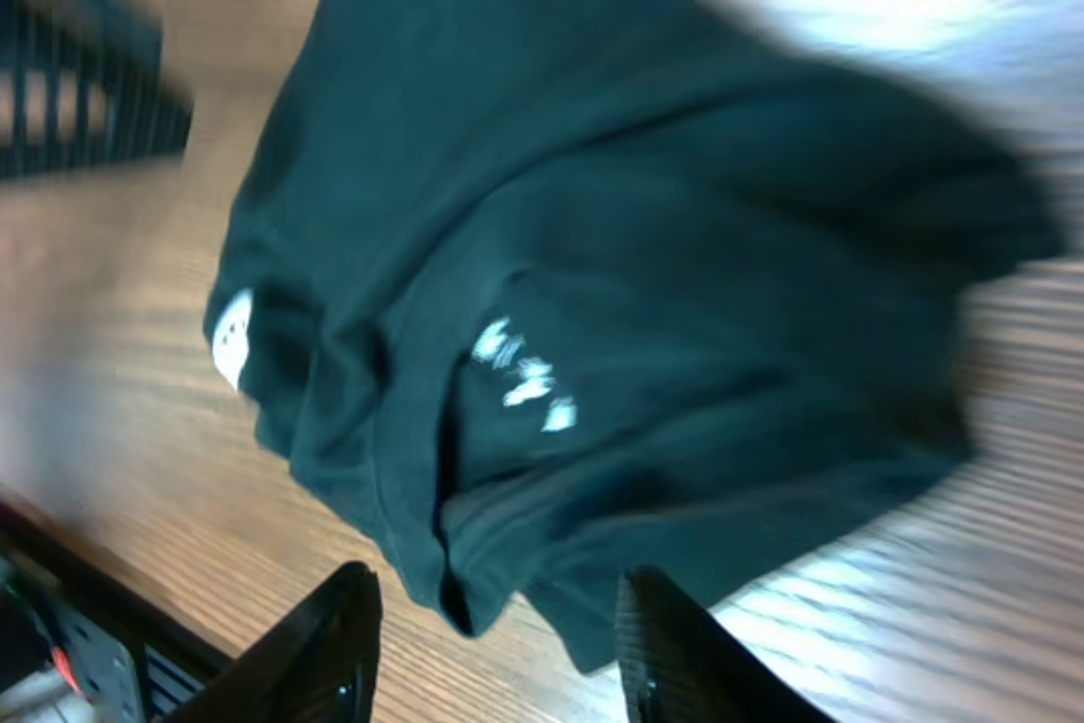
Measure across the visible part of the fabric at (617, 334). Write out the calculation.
Real size: about 20.6 cm
Endpoints: (243, 185), (951, 467)
Size in the image = sqrt((951 - 243)^2 + (467 - 185)^2) = 762 px
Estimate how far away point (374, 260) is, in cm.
17.4
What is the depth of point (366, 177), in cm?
17.6
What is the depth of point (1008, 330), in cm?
13.6
